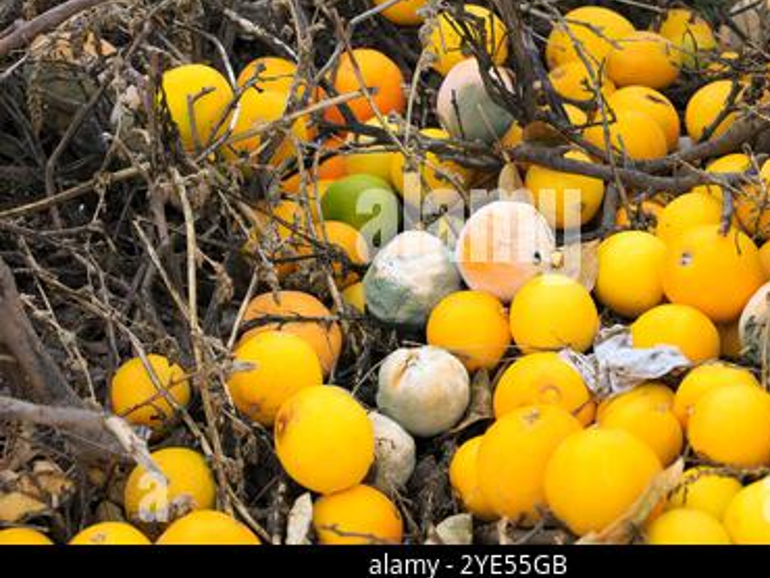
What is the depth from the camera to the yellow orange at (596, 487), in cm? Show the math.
Opposite edges: (631, 432), (557, 519)
Actual span across the line of sight ≈ 14.5 cm
Span in pixels = √((631 − 557)² + (519 − 432)²) = 114 px
Focal length ≈ 1530 px
Depth = focal length × actual span ÷ span in pixels = 1530 × 14.5 ÷ 114 = 194.6 cm
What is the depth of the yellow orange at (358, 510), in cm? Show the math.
Opposite edges: (312, 516), (400, 514)
Actual span across the line of sight ≈ 12.5 cm
Span in pixels = √((400 − 312)² + (516 − 514)²) = 88 px
Depth = focal length × actual span ÷ span in pixels = 1530 × 12.5 ÷ 88 = 217.3 cm
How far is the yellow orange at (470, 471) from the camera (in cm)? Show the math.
Opposite edges: (474, 437), (484, 518)
Actual span across the line of sight ≈ 11.9 cm
Span in pixels = √((484 − 474)² + (518 − 437)²) = 82 px
Depth = focal length × actual span ÷ span in pixels = 1530 × 11.9 ÷ 82 = 222.0 cm
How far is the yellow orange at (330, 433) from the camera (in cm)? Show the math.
Opposite edges: (324, 384), (324, 495)
Actual span across the line of sight ≈ 15.7 cm
Span in pixels = 495 − 384 = 111 px
Depth = focal length × actual span ÷ span in pixels = 1530 × 15.7 ÷ 111 = 216.4 cm
